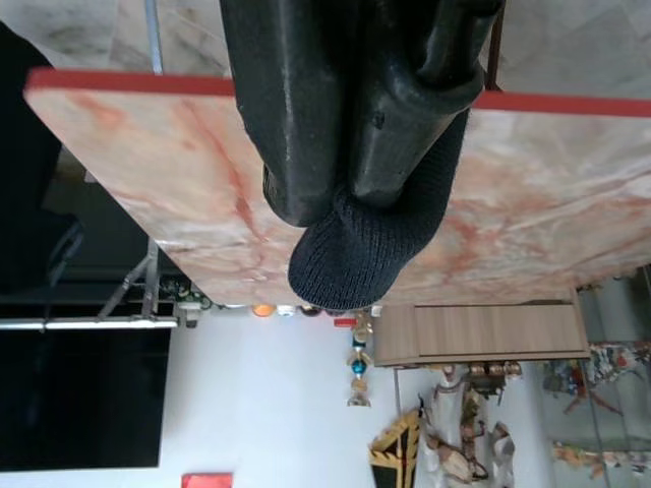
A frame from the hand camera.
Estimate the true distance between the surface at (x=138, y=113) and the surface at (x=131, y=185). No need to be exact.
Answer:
Around 11 centimeters.
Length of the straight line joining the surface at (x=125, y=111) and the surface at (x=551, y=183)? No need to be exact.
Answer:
approx 34 centimeters
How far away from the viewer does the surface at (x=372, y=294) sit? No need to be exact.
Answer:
About 10 centimeters.
